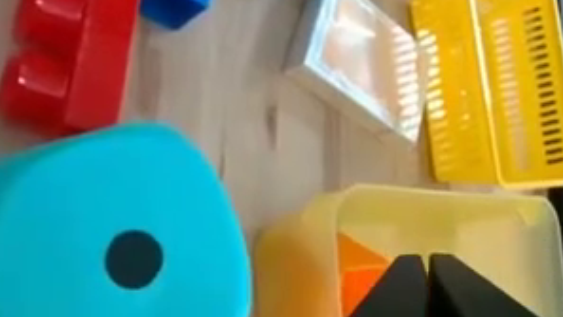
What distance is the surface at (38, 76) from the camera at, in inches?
9in

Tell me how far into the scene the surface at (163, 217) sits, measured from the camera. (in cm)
19cm

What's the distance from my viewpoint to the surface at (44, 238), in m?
0.17m

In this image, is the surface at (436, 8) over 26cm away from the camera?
yes

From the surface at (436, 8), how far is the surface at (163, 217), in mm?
269mm

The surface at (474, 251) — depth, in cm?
39cm

